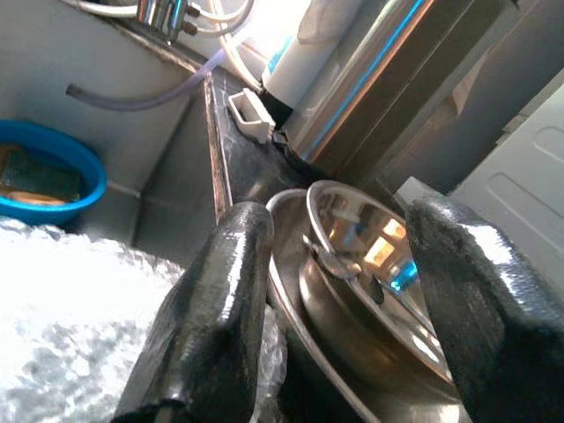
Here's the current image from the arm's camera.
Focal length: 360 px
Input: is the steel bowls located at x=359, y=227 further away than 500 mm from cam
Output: No
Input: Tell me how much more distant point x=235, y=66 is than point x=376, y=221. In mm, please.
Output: 217 mm
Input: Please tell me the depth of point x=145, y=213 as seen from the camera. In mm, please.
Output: 448 mm
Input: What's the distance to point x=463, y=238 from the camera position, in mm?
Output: 71 mm
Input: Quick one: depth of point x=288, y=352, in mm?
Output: 125 mm
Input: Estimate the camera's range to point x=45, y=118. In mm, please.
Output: 458 mm
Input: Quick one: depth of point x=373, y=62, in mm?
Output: 329 mm
